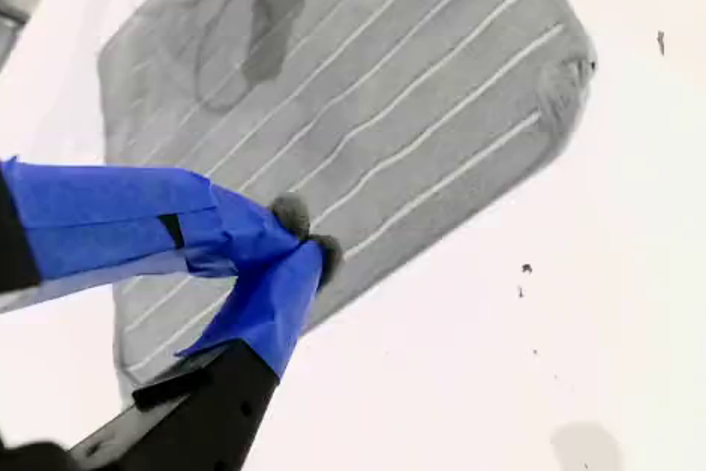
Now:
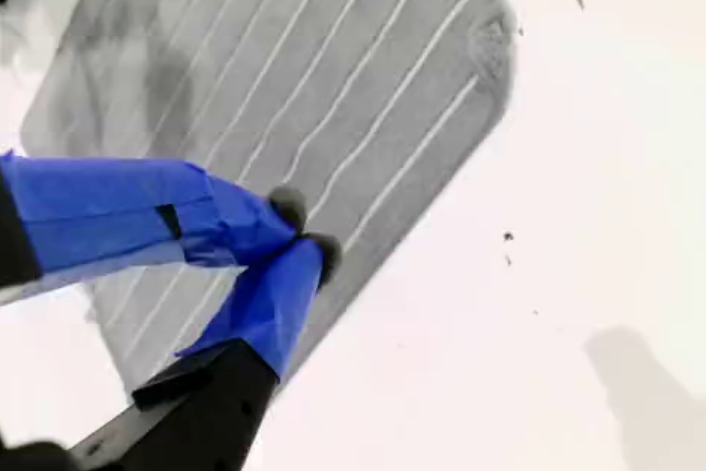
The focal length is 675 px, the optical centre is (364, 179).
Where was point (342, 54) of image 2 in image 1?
[413, 58]
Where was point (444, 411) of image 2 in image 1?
[413, 435]
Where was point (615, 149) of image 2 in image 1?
[663, 214]
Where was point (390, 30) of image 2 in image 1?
[467, 45]
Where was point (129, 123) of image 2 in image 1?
[193, 78]
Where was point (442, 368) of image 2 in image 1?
[424, 391]
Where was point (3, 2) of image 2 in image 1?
out of view
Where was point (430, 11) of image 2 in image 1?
[512, 35]
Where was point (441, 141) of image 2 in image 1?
[487, 165]
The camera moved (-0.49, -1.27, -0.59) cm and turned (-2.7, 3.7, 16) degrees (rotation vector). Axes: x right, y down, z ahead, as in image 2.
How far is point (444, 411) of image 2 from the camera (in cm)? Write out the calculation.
In image 1: (413, 435)
Lens distortion: small
Without the rotation = (413, 435) rotated by (2.7, -3.7, -16) degrees = (432, 381)
Parallax in y = 381 - 411 = -30 px
Pixels from centre = 381 - 179 = 202 px
Depth = (focal length * move down - pixels from centre * move ahead) / parallax = (675 * (-1.27) - 202 * (-0.59)) / (-30) = (-857.25 - (-119.18)) / (-30) = -738.07 / (-30) = 24.6 cm
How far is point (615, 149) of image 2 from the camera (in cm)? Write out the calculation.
In image 1: (663, 214)
Lens distortion: small
Without the rotation = (663, 214) rotated by (2.7, -3.7, -16) degrees = (607, 106)
Parallax in y = 106 - 149 = -43 px
Pixels from centre = 106 - 179 = -73 px
Depth = (focal length * move down - pixels from centre * move ahead) / parallax = (675 * (-1.27) - (-73) * (-0.59)) / (-43) = (-857.25 - 43.07) / (-43) = -900.32 / (-43) = 20.9 cm
